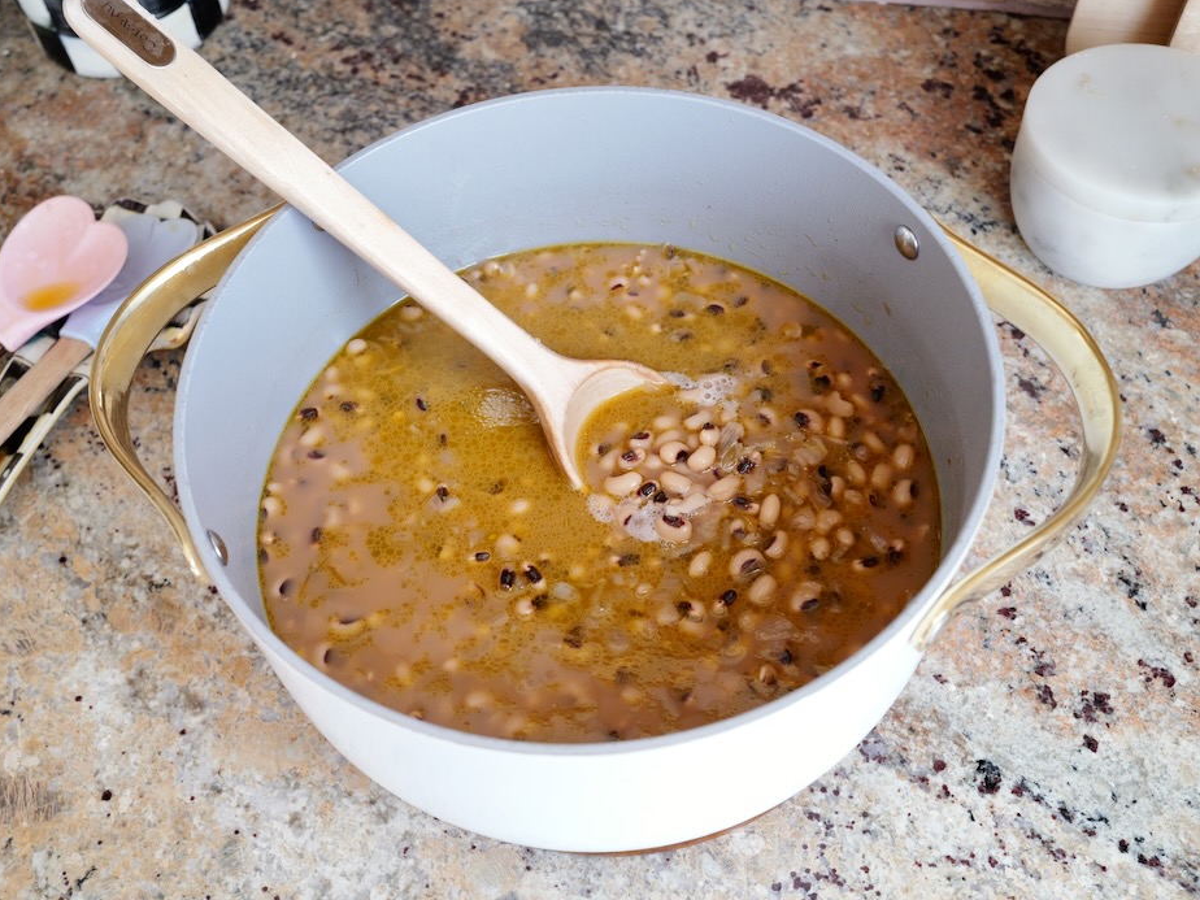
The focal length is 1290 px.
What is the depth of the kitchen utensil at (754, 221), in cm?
48.3
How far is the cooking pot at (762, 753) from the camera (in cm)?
48.3
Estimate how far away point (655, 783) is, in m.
0.421
